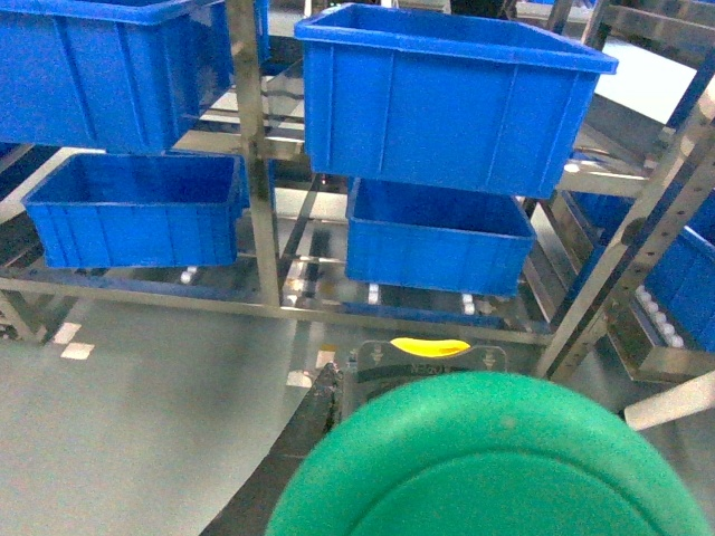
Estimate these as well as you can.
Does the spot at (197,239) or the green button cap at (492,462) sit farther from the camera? The spot at (197,239) lies farther out.
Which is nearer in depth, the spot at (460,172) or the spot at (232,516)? the spot at (232,516)
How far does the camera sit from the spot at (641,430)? The depth is 113.3 cm.
